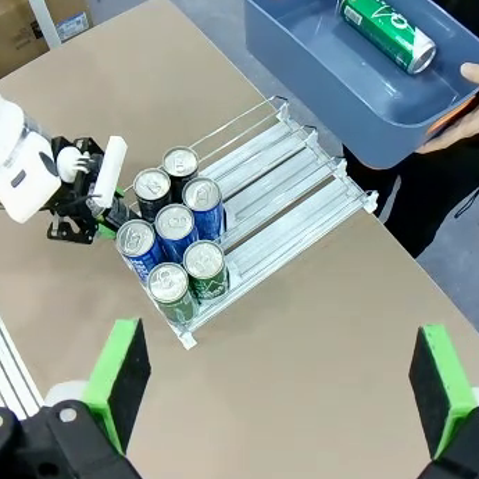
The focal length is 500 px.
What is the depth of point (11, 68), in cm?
196.6
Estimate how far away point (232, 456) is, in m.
0.632
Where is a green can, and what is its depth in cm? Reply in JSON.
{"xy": [365, 10], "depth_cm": 62.7}
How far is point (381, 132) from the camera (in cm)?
53.4
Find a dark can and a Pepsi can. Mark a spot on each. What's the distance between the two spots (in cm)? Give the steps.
Dark can: pixel (206, 260), depth ≈ 61.9 cm
Pepsi can: pixel (175, 224), depth ≈ 63.9 cm
Offset in the image plane ≈ 6.1 cm
Depth offset = 63.9 − 61.9 = 2.0 cm
Straight-line distance = √(offset in the image plane² + depth offset²) = √(6.1² + 2.0²) = 6.4 cm
